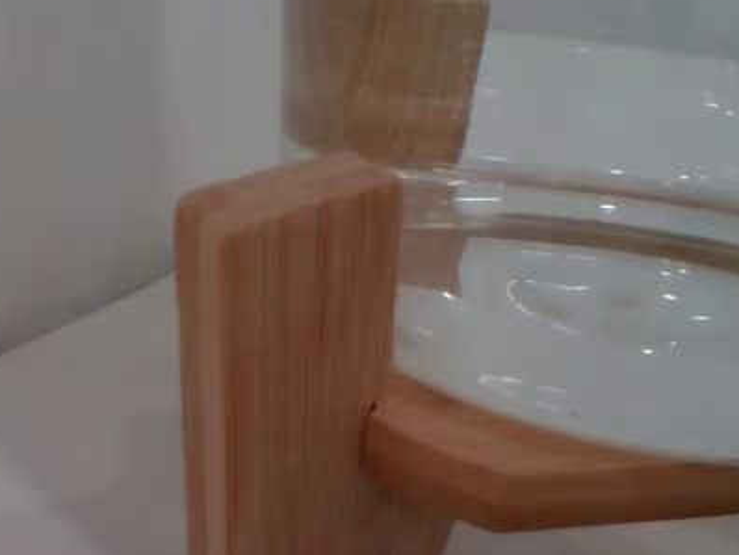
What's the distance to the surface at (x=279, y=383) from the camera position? 164 mm
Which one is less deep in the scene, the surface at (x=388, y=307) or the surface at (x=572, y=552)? the surface at (x=388, y=307)
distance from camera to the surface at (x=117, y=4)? 365 mm
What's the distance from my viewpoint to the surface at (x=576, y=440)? 179 mm
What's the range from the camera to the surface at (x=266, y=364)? 161 mm
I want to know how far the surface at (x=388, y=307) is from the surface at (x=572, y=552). 154 mm
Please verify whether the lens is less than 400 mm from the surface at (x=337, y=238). yes
